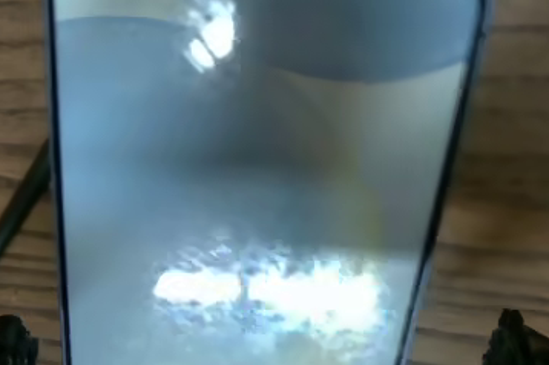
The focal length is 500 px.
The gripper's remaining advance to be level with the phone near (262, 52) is 15 mm.
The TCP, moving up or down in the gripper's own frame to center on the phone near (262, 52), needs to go 52 mm up.
